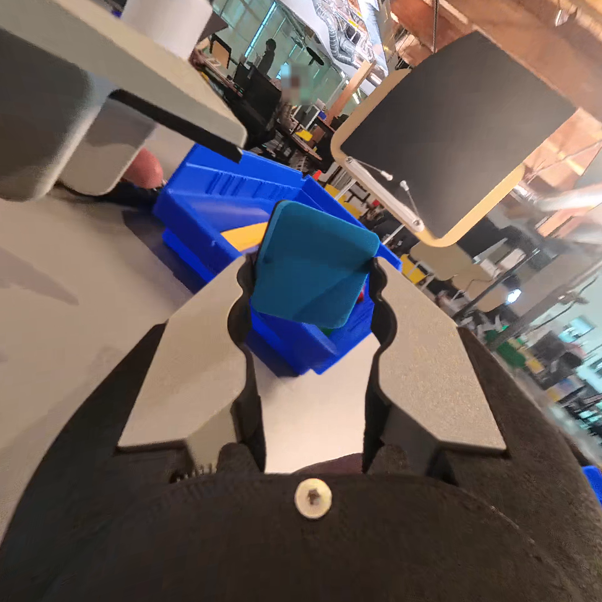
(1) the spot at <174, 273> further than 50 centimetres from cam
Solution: no
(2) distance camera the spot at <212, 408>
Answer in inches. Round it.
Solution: around 3 inches
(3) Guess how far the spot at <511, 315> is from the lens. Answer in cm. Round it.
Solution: around 366 centimetres
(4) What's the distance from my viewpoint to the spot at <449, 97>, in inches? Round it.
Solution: around 23 inches
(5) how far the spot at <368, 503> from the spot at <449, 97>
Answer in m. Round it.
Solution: around 0.76 metres
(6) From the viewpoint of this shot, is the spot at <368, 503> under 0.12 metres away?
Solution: yes
